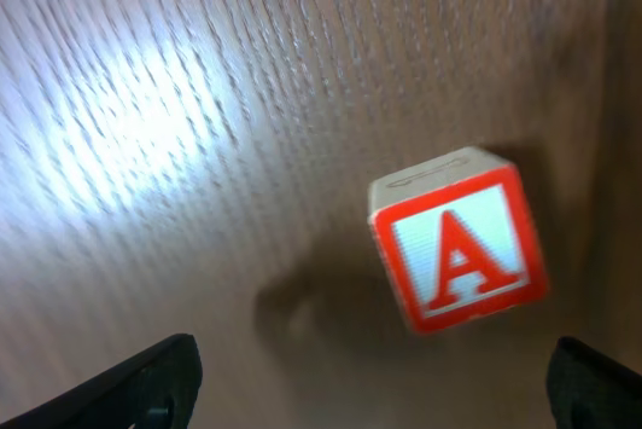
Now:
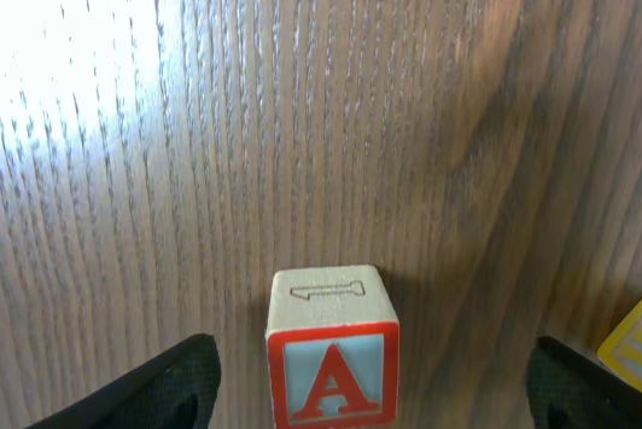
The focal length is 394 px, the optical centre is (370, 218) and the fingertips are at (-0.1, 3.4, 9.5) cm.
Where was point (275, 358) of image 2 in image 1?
[388, 241]
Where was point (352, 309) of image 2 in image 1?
[458, 174]
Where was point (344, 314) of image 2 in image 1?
[449, 180]
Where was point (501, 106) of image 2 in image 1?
out of view
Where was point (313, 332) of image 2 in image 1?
[419, 202]
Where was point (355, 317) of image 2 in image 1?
[462, 177]
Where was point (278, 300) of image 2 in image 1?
[377, 195]
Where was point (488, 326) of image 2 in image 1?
[636, 180]
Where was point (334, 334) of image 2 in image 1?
[443, 198]
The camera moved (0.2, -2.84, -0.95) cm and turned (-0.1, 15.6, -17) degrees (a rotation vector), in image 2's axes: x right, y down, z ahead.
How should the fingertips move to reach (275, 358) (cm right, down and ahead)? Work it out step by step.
In image 1: (388, 241)
Lens distortion: small
Without the rotation = (388, 241) rotated by (0.1, -15.6, 17) degrees = (273, 229)
Disparity in y = 229 - 358 = -129 px
Pixels from centre = 229 - 218 = 11 px
Depth = (focal length · move down - pixels from centre · move ahead) / disparity = (394 · (-2.84) - 11 · (-0.95)) / (-129) = (-1118.96 - (-10.45)) / (-129) = -1108.51 / (-129) = 8.6 cm
Right of the camera = (x - centre x) · depth / focal length = (275 - 370) · 8.6 / 394 = -2.1 cm
Down from the camera = (y - centre y) · depth / focal length = (358 - 218) · 8.6 / 394 = 3.1 cm
Offset = (right, down, depth) - fingertips = (-2.1, 3.1, 8.6) - (-0.1, 3.4, 9.5) = (-2.0, -0.3, -0.9) cm
Between the fingers? yes
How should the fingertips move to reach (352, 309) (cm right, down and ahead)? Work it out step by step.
In image 1: (458, 174)
Lens distortion: small
Without the rotation = (458, 174) rotated by (0.1, -15.6, 17) degrees = (360, 186)
Disparity in y = 186 - 309 = -123 px
Pixels from centre = 186 - 218 = -32 px
Depth = (focal length · move down - pixels from centre · move ahead) / disparity = (394 · (-2.84) - (-32) · (-0.95)) / (-123) = (-1118.96 - 30.4) / (-123) = -1149.36 / (-123) = 9.3 cm
Right of the camera = (x - centre x) · depth / focal length = (352 - 370) · 9.3 / 394 = -0.4 cm
Down from the camera = (y - centre y) · depth / focal length = (309 - 218) · 9.3 / 394 = 2.1 cm
Offset = (right, down, depth) - fingertips = (-0.4, 2.1, 9.3) - (-0.1, 3.4, 9.5) = (-0.3, -1.3, -0.2) cm
Between the fingers? maybe
